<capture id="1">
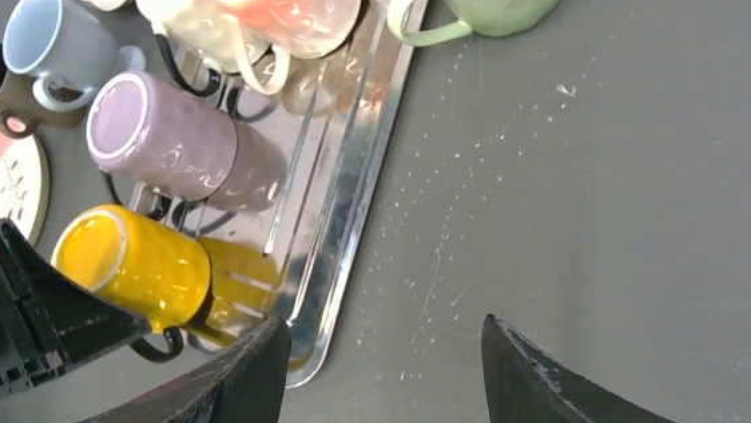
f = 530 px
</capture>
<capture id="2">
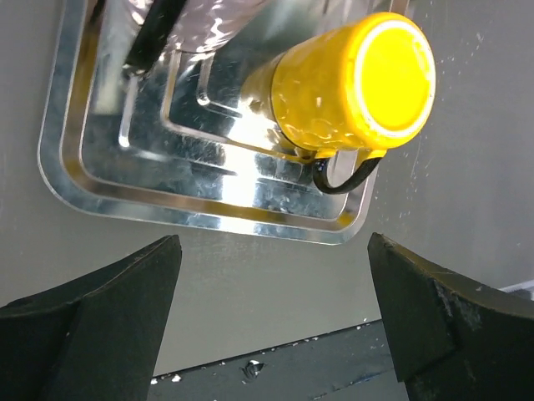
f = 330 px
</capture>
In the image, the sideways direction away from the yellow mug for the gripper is left.
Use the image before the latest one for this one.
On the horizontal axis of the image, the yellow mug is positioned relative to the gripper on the left.
